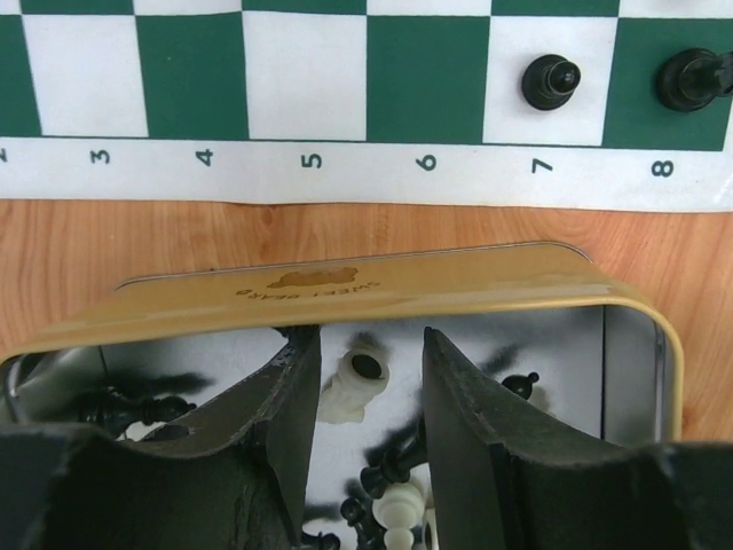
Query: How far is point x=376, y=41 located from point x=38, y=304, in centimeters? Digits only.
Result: 15.6
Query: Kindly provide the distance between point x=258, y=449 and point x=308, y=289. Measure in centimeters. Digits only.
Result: 7.6
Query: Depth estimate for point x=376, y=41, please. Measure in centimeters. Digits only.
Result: 15.1
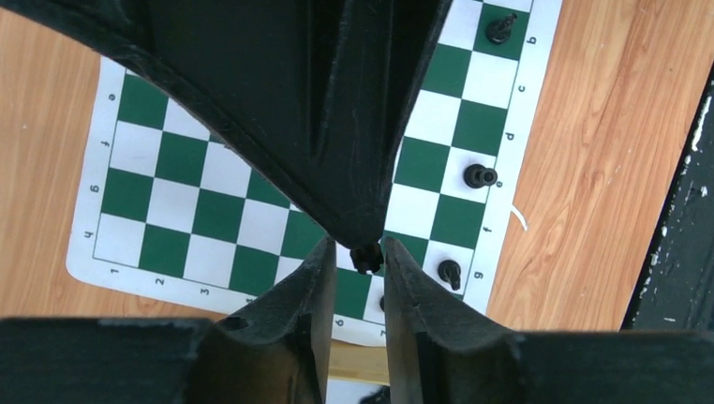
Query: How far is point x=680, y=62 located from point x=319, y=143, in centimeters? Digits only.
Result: 34.3
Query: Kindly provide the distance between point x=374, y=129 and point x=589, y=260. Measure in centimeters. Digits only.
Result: 28.6
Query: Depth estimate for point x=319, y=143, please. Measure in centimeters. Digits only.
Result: 9.5
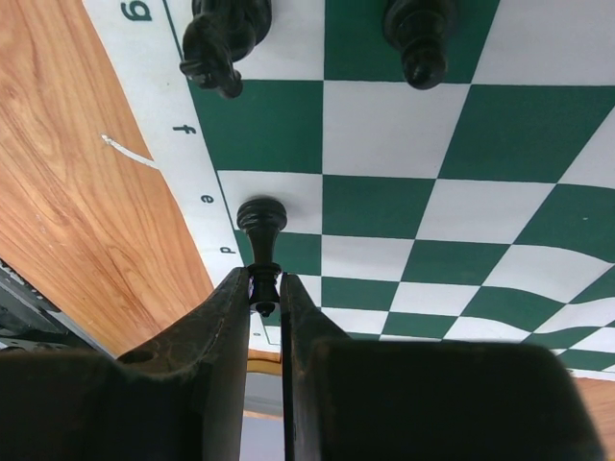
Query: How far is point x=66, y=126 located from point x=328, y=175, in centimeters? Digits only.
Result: 8.7
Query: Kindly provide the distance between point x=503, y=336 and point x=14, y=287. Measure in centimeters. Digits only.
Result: 30.3
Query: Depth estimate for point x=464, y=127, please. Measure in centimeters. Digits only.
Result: 11.7
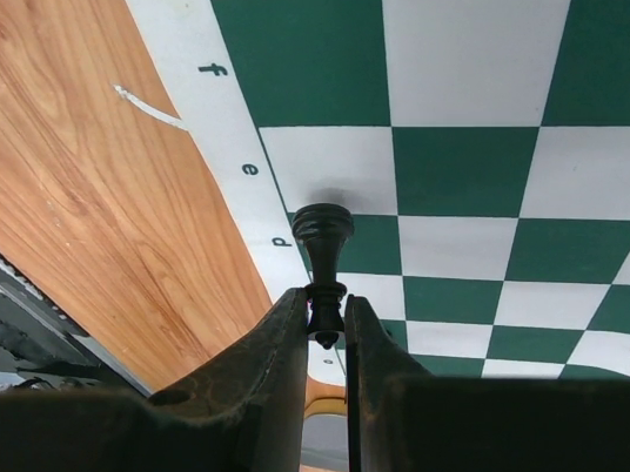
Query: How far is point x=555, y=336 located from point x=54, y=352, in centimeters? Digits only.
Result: 30.8
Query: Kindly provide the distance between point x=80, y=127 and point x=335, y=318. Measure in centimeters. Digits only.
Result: 9.4
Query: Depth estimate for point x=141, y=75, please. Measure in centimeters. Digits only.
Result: 13.2
